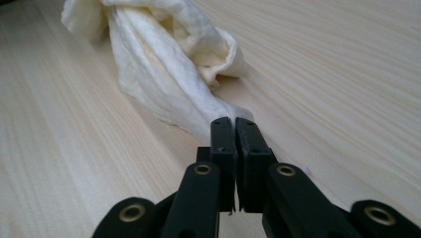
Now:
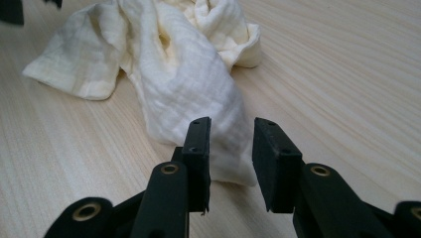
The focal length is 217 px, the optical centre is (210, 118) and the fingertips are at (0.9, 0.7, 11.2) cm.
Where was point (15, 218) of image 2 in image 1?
[28, 219]
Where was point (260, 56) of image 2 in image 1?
[245, 66]
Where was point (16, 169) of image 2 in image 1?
[29, 174]
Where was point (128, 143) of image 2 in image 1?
[129, 148]
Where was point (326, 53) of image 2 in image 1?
[316, 57]
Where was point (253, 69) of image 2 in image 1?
[245, 76]
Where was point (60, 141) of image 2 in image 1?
[67, 148]
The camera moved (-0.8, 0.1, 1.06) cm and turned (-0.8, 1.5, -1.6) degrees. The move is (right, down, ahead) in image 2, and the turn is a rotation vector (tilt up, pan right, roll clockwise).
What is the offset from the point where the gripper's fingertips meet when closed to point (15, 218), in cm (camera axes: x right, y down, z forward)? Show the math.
Same point in image 1: (28, 219)
Lens distortion: small
Corrected for the turn = (28, 219) rotated by (0.8, -1.5, 1.6) degrees = (17, 212)
Disparity in y = 212 - 218 = -6 px, too small to triangulate
Estimated depth ≈ 12.4 cm
Right of the camera = (x - centre x) · depth / focal length = (15 - 210) · 12.4 / 217 = -11.1 cm
Down from the camera = (y - centre y) · depth / focal length = (218 - 118) · 12.4 / 217 = 5.7 cm
From the fingertips = (right, down, depth) - fingertips = (-11.1, 5.7, 12.4) - (0.9, 0.7, 11.2) = (-12.0, 5.0, 1.2) cm
Between the fingers? no
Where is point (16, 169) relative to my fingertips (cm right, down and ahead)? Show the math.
Same point in image 1: (29, 174)
Lens distortion: small
Corrected for the turn = (29, 174) rotated by (0.8, -1.5, 1.6) degrees = (18, 167)
Disparity in x = 18 - 16 = 2 px, too small to triangulate
Estimated depth ≈ 14.0 cm
Right of the camera ≈ -12.7 cm
Down from the camera ≈ 3.3 cm
From the fingertips = (right, down, depth) - fingertips = (-12.7, 3.3, 14.0) - (0.9, 0.7, 11.2) = (-13.6, 2.6, 2.8) cm
Between the fingers? no
